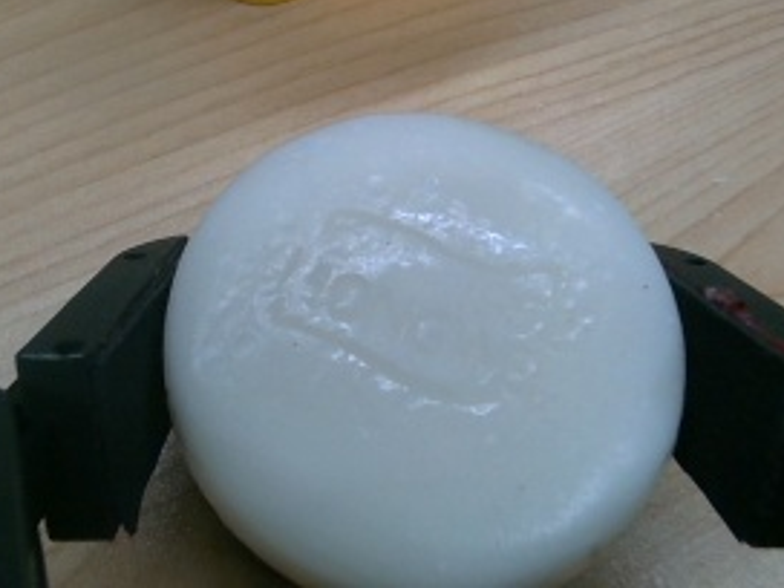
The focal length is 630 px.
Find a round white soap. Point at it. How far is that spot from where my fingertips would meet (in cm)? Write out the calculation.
Where the fingertips would meet: at (396, 284), depth ≈ 11.4 cm
Round white soap: at (425, 335), depth ≈ 7.0 cm
Ahead = object depth - fingertip depth = 7.0 - 11.4 = -4.4 cm
Right of the fingertips ≈ 0.0 cm
Down from the fingertips ≈ 0.3 cm
Total distance = sqrt(ahead^2 + right^2 + down^2) = sqrt((-4.4)^2 + 0.0^2 + 0.3^2) = 4.4 cm
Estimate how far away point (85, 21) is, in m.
0.149
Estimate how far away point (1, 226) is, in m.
0.123
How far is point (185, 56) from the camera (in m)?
0.144
